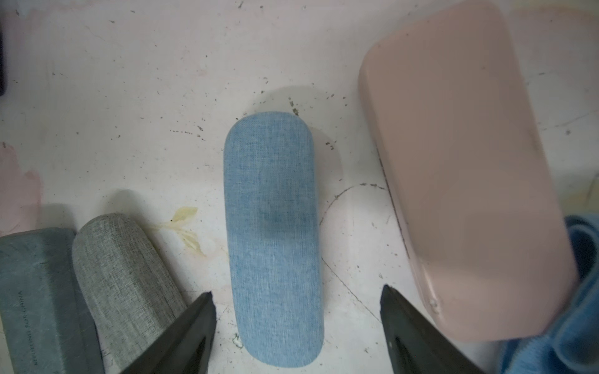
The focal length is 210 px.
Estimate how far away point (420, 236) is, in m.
0.118
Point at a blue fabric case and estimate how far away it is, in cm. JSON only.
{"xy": [274, 239], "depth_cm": 12.9}
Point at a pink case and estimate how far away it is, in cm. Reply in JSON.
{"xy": [460, 181], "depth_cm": 11.2}
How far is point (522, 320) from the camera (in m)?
0.112
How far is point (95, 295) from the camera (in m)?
0.164
